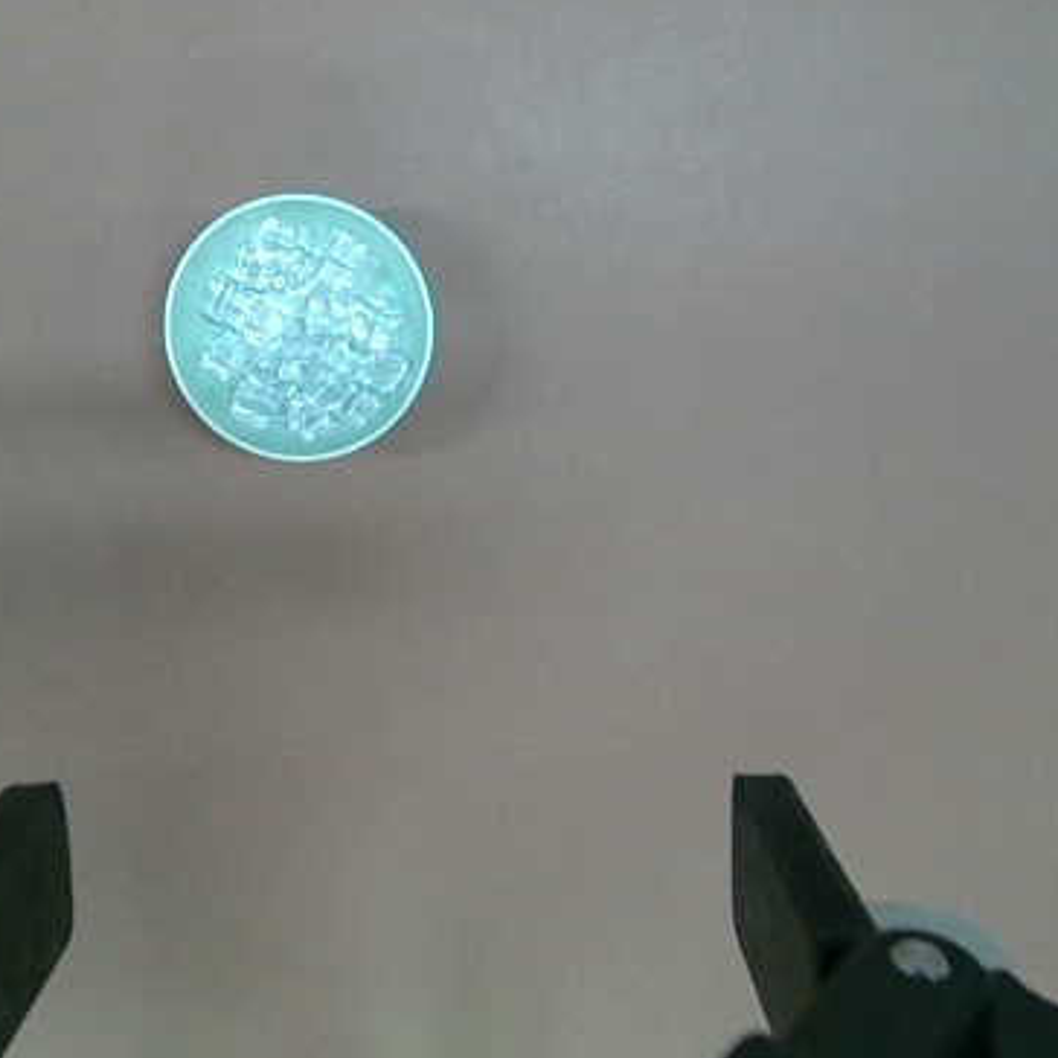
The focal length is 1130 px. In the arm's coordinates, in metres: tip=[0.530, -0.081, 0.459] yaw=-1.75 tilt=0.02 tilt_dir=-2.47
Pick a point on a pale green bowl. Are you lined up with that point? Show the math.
Pale green bowl: pixel (399, 280)
Where the gripper would land: (434, 389)
Error right in the image ≈ -0.017 m
Error up in the image ≈ 0.061 m
Image right, in the arm's axes = (cos(yaw), sin(yaw)) = (cos(-1.75), sin(-1.75)) = (-0.178, -0.984)
Image up, in the arm's axes = (-sin(yaw), cos(yaw)) = (0.984, -0.178)
Move = error right * image right + error up * image up = -0.017 * (-0.178, -0.984) + 0.061 * (0.984, -0.178) = (0.063, 0.006) m
New position = tip + move = (0.530, -0.081) + (0.063, 0.006) = (0.593, -0.075) m
Distance to move = sqrt(0.063^2 + 0.006^2) = 0.063 m
Lined up (within 0.02 m)? 0.063 >= 0.02, so no
